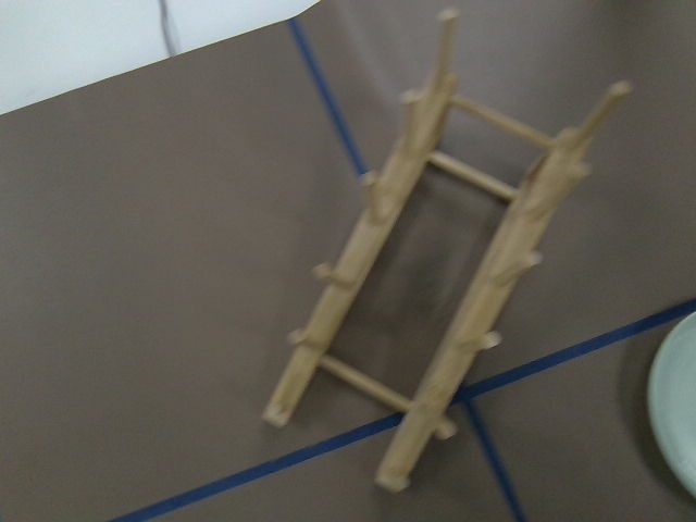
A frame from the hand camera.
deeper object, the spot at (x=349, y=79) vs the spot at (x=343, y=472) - The spot at (x=349, y=79).
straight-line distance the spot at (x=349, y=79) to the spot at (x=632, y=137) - 27.0 cm.
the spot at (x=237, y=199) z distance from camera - 46.4 cm.
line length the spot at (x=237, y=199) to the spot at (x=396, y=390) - 22.2 cm.
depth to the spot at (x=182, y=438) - 41.9 cm.
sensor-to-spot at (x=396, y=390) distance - 42.2 cm.
